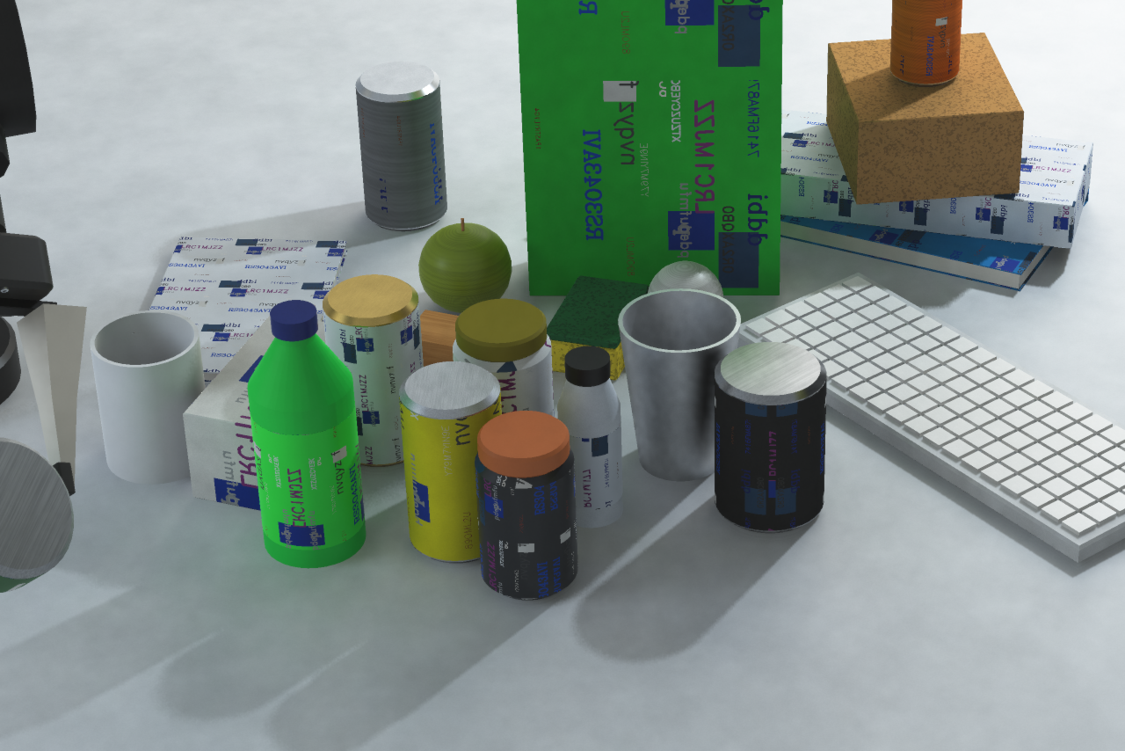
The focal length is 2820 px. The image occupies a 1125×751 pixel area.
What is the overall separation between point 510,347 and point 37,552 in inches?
15.20

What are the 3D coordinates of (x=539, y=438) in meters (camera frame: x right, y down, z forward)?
(-0.015, 0.040, 1.792)

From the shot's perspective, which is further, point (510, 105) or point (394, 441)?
point (510, 105)

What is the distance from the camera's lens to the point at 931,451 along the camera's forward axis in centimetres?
194.1

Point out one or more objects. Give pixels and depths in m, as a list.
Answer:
- can [375, 355]: 1.917 m

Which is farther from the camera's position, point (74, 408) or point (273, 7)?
point (273, 7)

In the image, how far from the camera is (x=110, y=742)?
1.728 meters

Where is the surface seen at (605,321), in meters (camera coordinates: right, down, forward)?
(0.031, -0.040, 2.061)

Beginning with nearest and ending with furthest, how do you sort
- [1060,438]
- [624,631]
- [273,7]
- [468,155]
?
[624,631] → [1060,438] → [468,155] → [273,7]

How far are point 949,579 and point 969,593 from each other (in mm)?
19

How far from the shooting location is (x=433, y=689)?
1762mm

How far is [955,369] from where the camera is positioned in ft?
6.635

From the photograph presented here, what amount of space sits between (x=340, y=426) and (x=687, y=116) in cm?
40.6

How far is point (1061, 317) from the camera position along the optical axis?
6.920 feet

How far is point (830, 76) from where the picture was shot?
7.334ft

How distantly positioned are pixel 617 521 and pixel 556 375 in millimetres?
189

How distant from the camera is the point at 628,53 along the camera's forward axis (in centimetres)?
204.5

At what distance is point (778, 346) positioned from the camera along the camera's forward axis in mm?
1881
